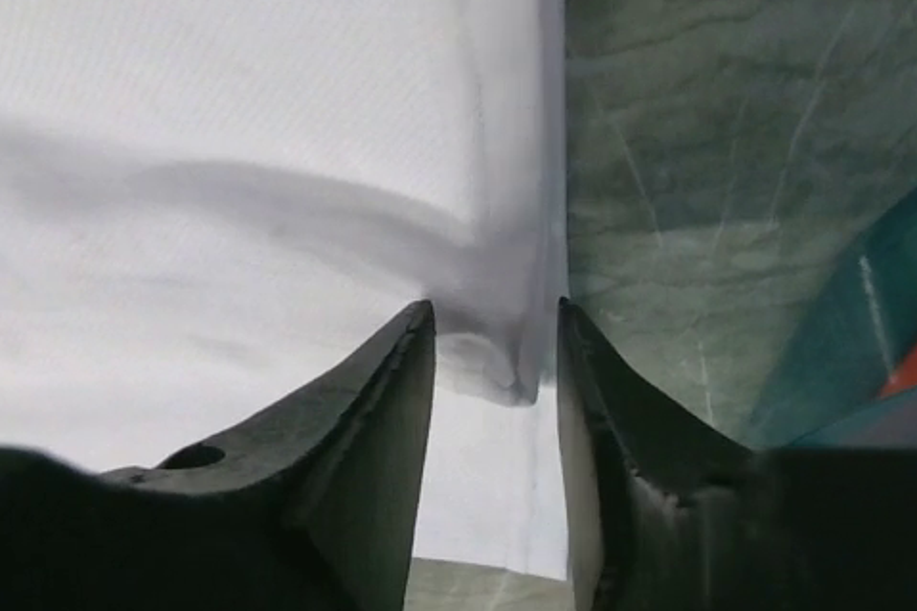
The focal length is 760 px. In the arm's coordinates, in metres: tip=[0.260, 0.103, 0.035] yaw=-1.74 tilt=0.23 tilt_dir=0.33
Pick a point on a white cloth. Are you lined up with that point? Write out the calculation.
White cloth: pixel (230, 106)
Where the gripper would land: (501, 285)
Offset right in the picture ≈ -0.052 m
Offset up in the picture ≈ 0.037 m
Picture right, in the arm's axes = (cos(yaw), sin(yaw)) = (cos(-1.74), sin(-1.74)) = (-0.168, -0.986)
Picture up, in the arm's axes = (-sin(yaw), cos(yaw)) = (0.986, -0.168)
Move = offset right × picture right + offset up × picture up = -0.052 × (-0.168, -0.986) + 0.037 × (0.986, -0.168) = (0.045, 0.045) m
Target = tip + move = (0.260, 0.103) + (0.045, 0.045) = (0.305, 0.148) m
Length of the move = √(0.045² + 0.045²) = 0.064 m
Lined up (within 0.02 m)? 0.064 ≥ 0.02, so no
